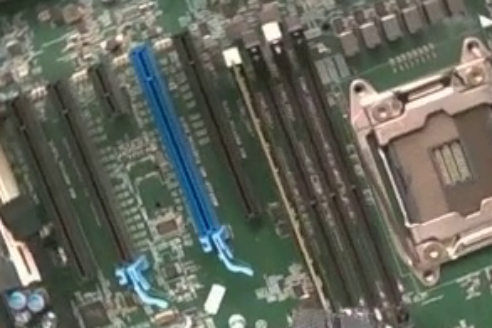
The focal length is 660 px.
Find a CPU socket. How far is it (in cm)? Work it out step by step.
Location: (444, 138)
Endpoints: (421, 79), (483, 246)
Apparent span = √((483 − 421)² + (246 − 79)²) = 178 px
Actual span ≈ 8.4 cm
Depth = focal length × actual span / apparent span = 660 × 8.4 / 178 = 31.1 cm
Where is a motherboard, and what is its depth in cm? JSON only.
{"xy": [346, 96], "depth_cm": 31.1}
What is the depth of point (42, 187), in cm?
29.9
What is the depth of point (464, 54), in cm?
30.9
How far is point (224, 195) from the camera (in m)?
0.31
